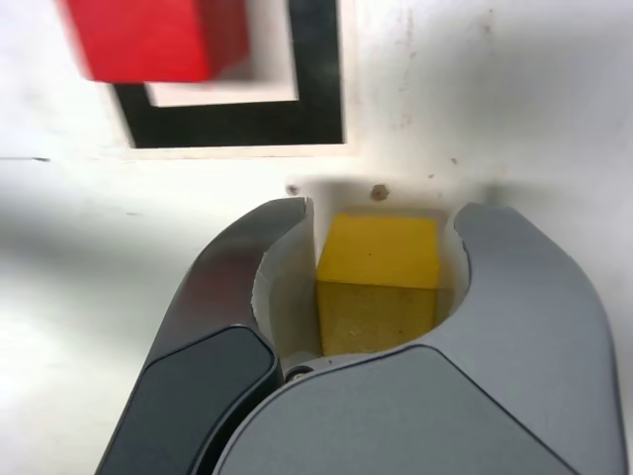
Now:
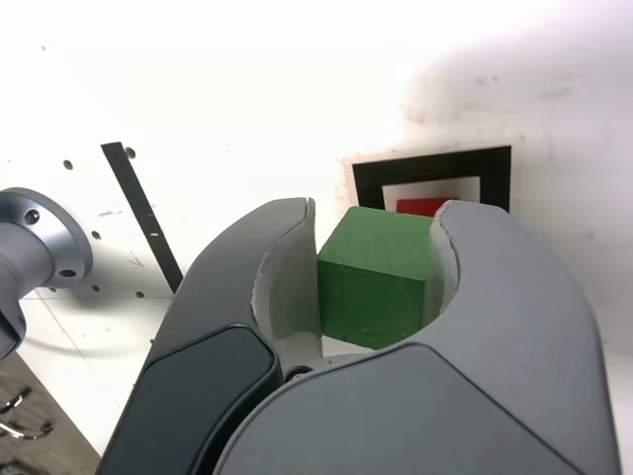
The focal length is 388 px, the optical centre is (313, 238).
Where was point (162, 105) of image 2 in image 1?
out of view
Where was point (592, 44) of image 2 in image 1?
out of view
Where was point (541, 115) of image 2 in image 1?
out of view
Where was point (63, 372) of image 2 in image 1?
out of view
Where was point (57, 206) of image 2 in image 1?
out of view
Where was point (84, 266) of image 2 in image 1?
out of view
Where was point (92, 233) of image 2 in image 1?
out of view
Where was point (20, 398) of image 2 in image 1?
out of view
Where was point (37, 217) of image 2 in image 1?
out of view
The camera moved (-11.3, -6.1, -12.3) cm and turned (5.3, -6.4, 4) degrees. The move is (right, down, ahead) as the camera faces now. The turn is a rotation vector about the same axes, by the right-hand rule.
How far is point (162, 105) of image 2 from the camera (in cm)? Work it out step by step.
In image 1: out of view, so can't triangulate
Depth ≈ 26.8 cm
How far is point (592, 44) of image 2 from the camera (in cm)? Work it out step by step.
In image 1: out of view, so can't triangulate
Depth ≈ 19.6 cm
